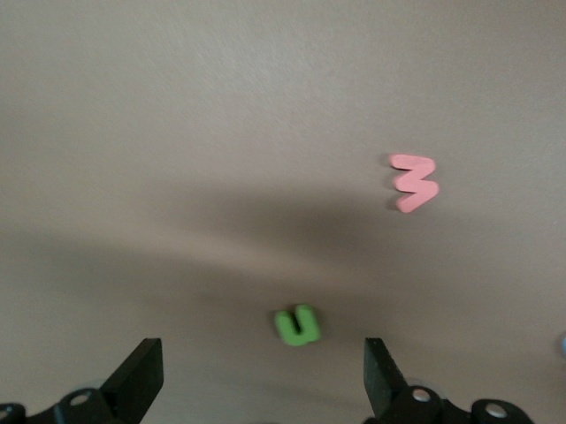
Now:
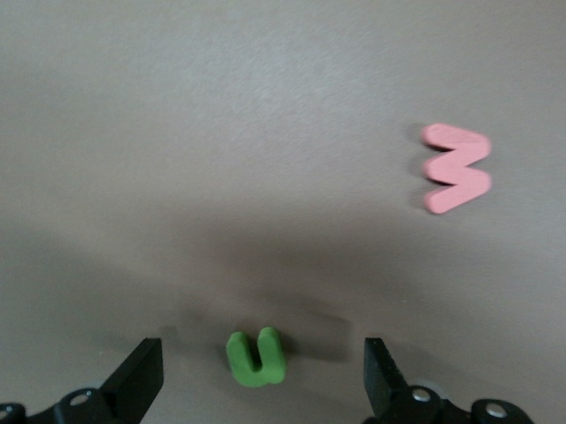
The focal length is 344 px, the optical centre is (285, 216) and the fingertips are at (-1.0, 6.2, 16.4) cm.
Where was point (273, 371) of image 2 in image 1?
[311, 333]
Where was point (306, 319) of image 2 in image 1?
[329, 295]
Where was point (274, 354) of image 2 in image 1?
[310, 322]
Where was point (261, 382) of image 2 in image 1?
[303, 341]
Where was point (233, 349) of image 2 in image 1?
[280, 322]
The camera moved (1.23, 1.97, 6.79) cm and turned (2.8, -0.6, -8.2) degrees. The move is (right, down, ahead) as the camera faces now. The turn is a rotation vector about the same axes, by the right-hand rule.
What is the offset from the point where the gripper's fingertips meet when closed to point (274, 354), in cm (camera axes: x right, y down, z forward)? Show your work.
Same point in image 1: (310, 322)
Lens distortion: small
Without the rotation = (310, 322) rotated by (-2.8, 0.6, 8.2) degrees = (297, 344)
Shift in x = 297 - 274 = 23 px
Pixels from centre = 297 - 285 = 12 px
Depth = (focal length * move right - pixels from centre * move ahead) / shift = (344 * 1.23 - 12 * 6.79) / 23 = (423.12 - 81.48) / 23 = 341.64 / 23 = 14.9 cm
Right of the camera = (x - centre x) * depth / focal length = (274 - 285) * 14.9 / 344 = -0.5 cm
Down from the camera = (y - centre y) * depth / focal length = (354 - 216) * 14.9 / 344 = 6.0 cm
From the fingertips = (right, down, depth) - fingertips = (-0.5, 6.0, 14.9) - (-1.0, 6.2, 16.4) = (0.5, -0.2, -1.5) cm
Is that point where the fingertips would close? yes
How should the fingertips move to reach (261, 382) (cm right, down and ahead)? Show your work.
Same point in image 1: (303, 341)
Lens distortion: small
Without the rotation = (303, 341) rotated by (-2.8, 0.6, 8.2) degrees = (287, 362)
Shift in x = 287 - 261 = 26 px
Pixels from centre = 287 - 285 = 2 px
Depth = (focal length * move right - pixels from centre * move ahead) / shift = (344 * 1.23 - 2 * 6.79) / 26 = (423.12 - 13.58) / 26 = 409.54 / 26 = 15.8 cm
Right of the camera = (x - centre x) * depth / focal length = (261 - 285) * 15.8 / 344 = -1.1 cm
Down from the camera = (y - centre y) * depth / focal length = (382 - 216) * 15.8 / 344 = 7.6 cm
From the fingertips = (right, down, depth) - fingertips = (-1.1, 7.6, 15.8) - (-1.0, 6.2, 16.4) = (-0.1, 1.4, -0.6) cm
Is that point where the fingertips would close? maybe
